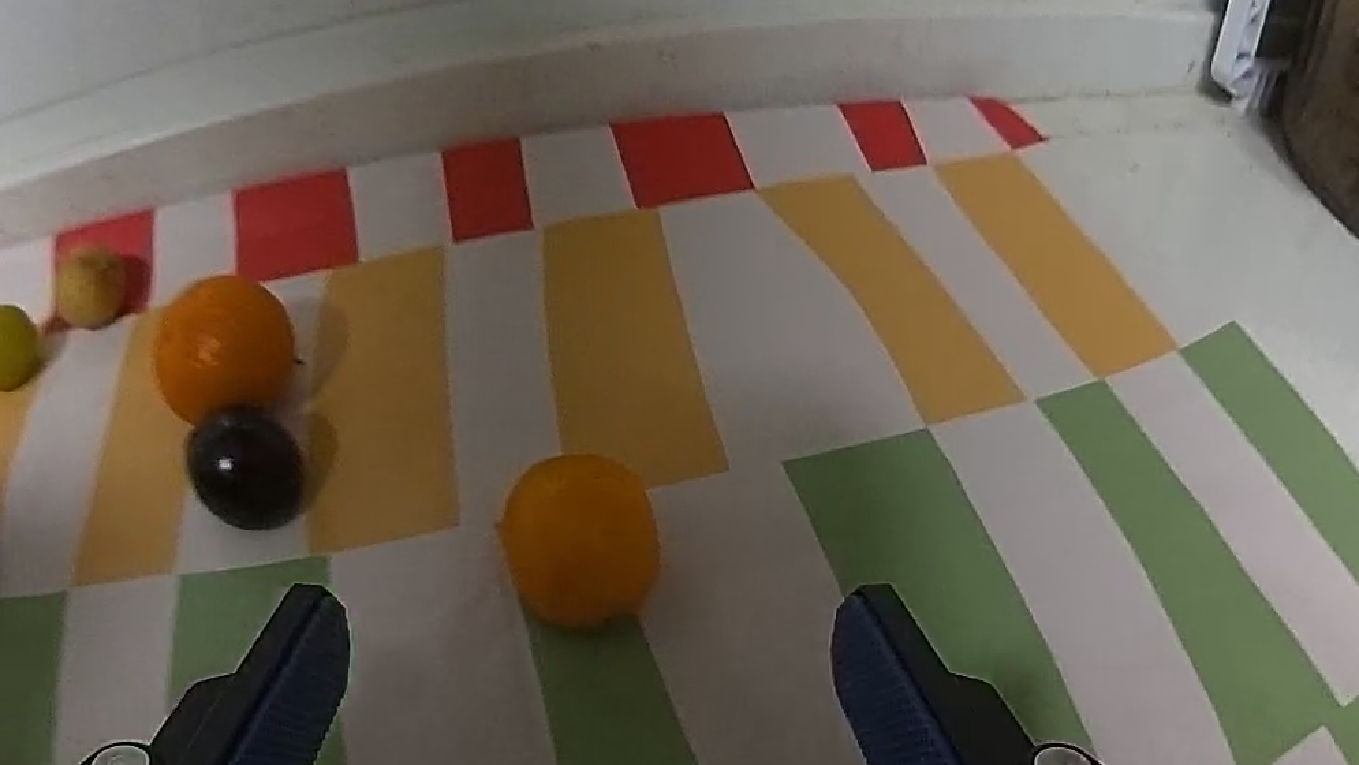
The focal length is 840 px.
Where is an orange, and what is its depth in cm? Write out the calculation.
Pixel: (581, 540)
Edge pixels: (558, 456), (601, 622)
Span in the image = sqrt((601 - 558)**2 + (622 - 456)**2) = 171 px
Actual span ~ 3.4 cm
Depth = focal length * actual span / span in the image = 840 * 3.4 / 171 = 16.7 cm
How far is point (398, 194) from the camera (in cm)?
27.6
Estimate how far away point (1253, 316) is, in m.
0.219
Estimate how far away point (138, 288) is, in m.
0.260
